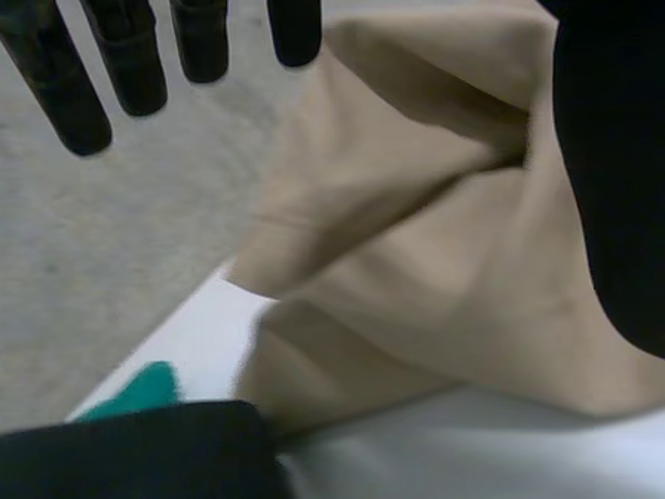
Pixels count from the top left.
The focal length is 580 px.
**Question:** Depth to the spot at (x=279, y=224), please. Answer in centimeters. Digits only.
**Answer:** 21

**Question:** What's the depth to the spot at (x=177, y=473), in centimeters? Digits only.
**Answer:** 15

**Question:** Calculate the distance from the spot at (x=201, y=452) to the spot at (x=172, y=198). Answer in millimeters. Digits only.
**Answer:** 405

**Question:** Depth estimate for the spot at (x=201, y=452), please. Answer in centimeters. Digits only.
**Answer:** 16

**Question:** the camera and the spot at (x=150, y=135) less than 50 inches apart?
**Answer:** yes

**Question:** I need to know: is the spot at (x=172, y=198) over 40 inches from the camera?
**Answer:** no

